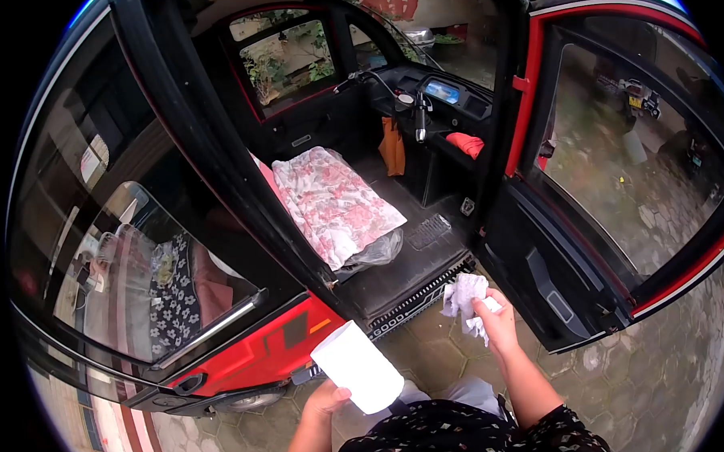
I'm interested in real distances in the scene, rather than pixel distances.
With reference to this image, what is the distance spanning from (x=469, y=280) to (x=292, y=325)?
17.36 inches

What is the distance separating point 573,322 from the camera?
0.490m

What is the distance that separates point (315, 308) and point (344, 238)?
34.2 centimetres

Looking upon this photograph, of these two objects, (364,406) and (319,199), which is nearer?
(364,406)

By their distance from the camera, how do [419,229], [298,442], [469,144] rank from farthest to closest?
[419,229]
[469,144]
[298,442]

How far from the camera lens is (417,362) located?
1.121m

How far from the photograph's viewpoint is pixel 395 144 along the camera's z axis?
1084 mm

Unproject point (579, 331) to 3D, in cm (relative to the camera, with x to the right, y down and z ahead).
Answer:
(64.2, 30.9, 46.8)

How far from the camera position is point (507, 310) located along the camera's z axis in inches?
13.37

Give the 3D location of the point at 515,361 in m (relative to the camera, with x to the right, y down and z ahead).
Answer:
(0.235, 0.210, 0.285)

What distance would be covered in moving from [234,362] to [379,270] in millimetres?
762

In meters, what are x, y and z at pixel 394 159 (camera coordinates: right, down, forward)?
(0.157, -0.328, 1.179)

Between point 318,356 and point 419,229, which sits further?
point 419,229

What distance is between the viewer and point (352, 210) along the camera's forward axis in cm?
96.5

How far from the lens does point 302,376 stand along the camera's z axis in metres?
0.888

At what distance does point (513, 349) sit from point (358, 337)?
247 millimetres

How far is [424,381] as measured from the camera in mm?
1040

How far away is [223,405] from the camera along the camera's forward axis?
0.816m

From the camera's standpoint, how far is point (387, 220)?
0.884 meters

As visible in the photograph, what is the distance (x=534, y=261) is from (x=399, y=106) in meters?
0.800

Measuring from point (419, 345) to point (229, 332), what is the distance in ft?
3.248

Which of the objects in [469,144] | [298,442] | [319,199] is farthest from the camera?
[319,199]
